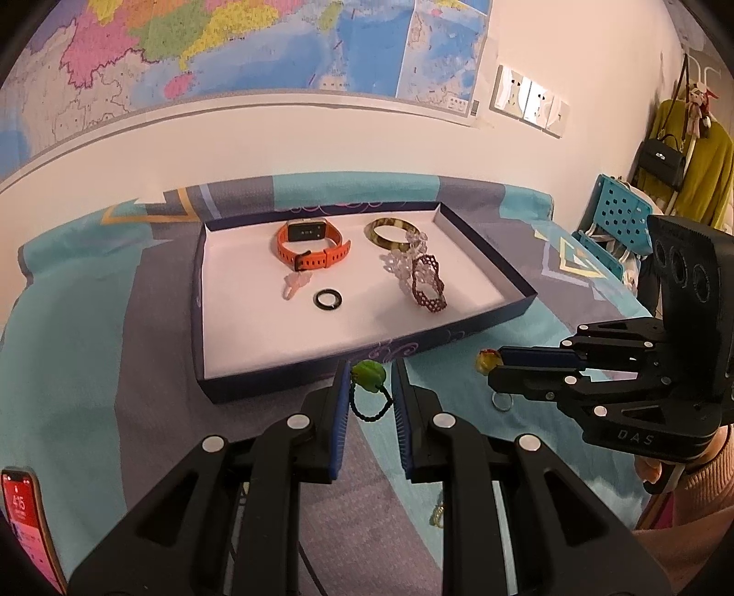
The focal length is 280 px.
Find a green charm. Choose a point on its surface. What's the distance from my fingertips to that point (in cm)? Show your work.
Where the fingertips would meet: pixel (368, 369), depth ≈ 13.1 cm
Green charm: pixel (368, 373), depth ≈ 12.2 cm
Forward = object depth − fingertip depth = 12.2 − 13.1 = -0.9 cm
Right of the fingertips ≈ 0.0 cm
Down from the fingertips ≈ -0.1 cm
Distance = √(forward² + right² + down²) = √((-0.9)² + 0.0² + (-0.1)²) = 0.9 cm
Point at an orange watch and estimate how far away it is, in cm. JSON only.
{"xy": [299, 230], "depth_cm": 28.1}
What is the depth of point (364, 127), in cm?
33.0
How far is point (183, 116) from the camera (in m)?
0.222
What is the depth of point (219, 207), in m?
0.301
